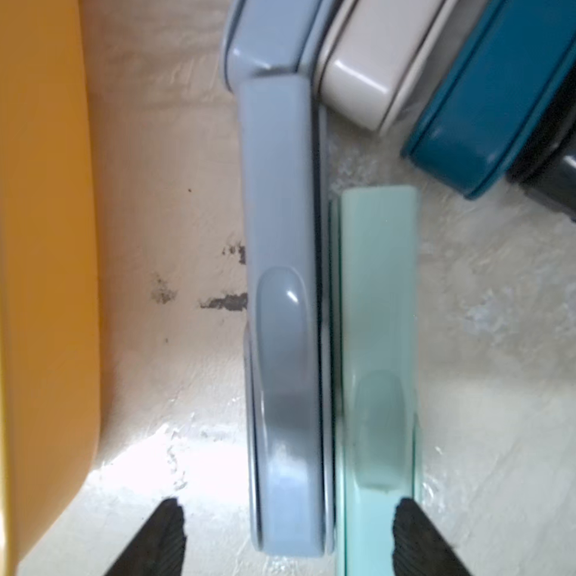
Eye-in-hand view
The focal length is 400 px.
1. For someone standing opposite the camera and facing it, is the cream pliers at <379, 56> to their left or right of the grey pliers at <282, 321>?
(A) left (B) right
(A)
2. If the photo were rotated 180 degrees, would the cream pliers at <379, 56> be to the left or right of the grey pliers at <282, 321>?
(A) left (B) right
(A)
